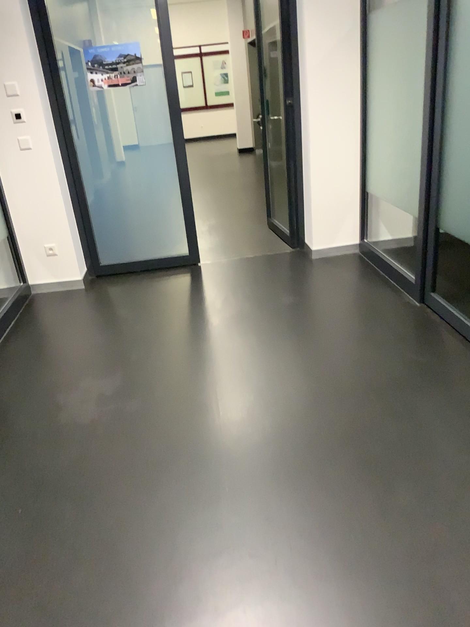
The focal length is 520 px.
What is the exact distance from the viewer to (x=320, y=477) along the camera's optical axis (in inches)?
77.8

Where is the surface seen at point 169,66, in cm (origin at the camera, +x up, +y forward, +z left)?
(181, 392, 49)

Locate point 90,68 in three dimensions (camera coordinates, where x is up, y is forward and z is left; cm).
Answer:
(177, 386, 106)

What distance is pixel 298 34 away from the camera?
3.81 metres

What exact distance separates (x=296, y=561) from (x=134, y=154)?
3342mm

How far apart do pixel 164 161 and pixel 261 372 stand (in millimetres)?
2222

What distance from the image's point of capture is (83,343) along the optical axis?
10.7ft

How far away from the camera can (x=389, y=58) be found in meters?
3.60

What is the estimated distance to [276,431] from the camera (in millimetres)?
2264

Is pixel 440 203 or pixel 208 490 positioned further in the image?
pixel 440 203

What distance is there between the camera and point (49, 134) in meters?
3.77

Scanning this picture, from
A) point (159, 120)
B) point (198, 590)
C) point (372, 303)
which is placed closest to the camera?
point (198, 590)

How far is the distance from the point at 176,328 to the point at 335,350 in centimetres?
103

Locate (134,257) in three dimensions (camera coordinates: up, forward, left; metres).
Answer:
(0.42, 4.45, 0.85)

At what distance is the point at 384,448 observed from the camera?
2.10 m

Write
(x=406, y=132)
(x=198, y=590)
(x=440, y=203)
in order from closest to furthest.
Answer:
1. (x=198, y=590)
2. (x=440, y=203)
3. (x=406, y=132)

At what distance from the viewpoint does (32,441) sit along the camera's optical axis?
2383 millimetres

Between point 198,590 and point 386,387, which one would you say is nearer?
point 198,590

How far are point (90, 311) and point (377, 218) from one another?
2409 millimetres

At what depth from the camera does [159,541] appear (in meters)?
1.77

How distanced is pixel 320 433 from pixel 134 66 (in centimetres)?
309

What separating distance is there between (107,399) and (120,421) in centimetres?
23

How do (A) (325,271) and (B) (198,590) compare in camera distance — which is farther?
(A) (325,271)
